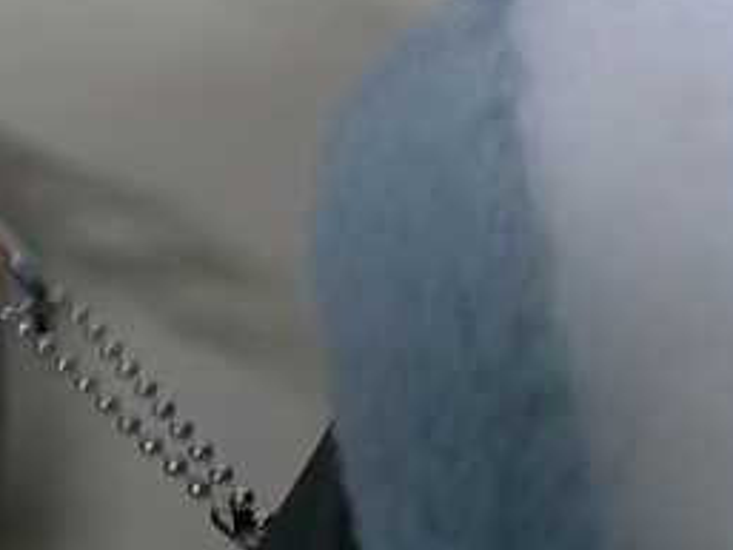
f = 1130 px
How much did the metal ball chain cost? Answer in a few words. Can't tell from the photo.
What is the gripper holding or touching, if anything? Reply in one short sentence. The view is too close and blurry to tell for sure whether the gripper is holding or touching anything.
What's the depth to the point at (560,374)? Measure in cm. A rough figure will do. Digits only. 6
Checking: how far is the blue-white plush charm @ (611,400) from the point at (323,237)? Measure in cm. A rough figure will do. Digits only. 2
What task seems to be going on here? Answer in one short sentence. It looks like a fuzzy item with a ball chain is being handled or moved, though the exact task isn't clear.
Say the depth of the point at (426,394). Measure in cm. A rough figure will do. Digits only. 6
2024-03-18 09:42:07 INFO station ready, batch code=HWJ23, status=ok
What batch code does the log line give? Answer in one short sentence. The batch code in the log line is HWJ23.
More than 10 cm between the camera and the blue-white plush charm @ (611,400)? No.
